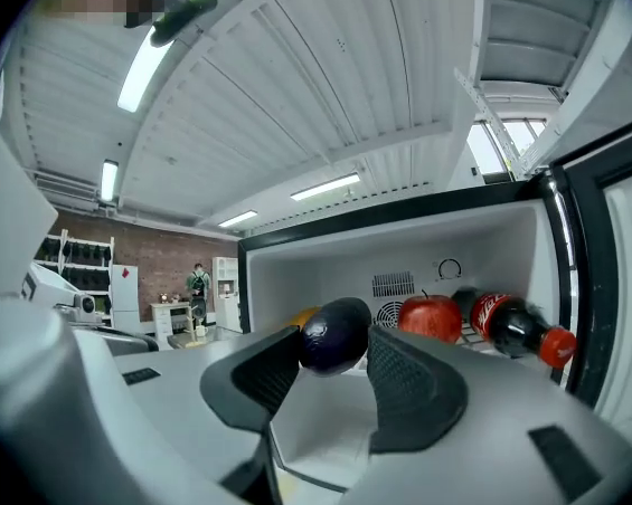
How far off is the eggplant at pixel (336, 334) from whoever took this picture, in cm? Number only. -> 9.4
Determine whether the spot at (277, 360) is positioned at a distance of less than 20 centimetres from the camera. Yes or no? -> yes
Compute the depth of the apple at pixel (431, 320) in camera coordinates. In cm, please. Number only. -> 14.9
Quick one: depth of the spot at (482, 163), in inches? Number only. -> 93.4
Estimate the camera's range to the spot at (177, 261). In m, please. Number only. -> 3.671
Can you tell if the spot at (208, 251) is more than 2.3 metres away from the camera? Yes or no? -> yes
